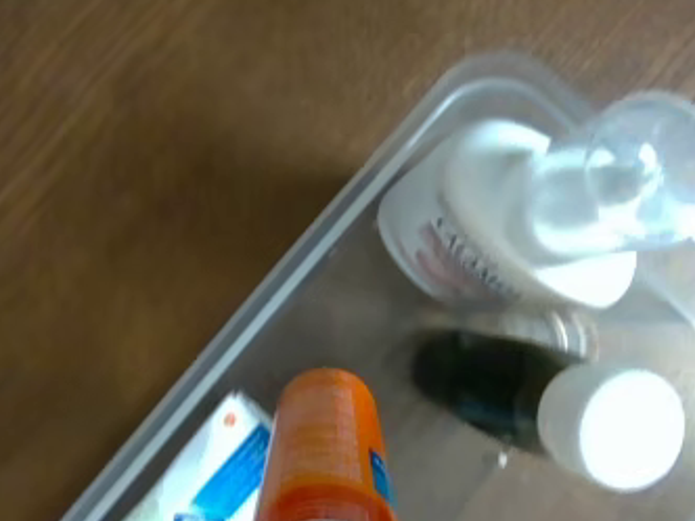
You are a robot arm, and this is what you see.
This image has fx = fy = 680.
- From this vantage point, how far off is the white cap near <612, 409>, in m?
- 0.162 meters
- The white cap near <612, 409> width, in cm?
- 3.4 centimeters
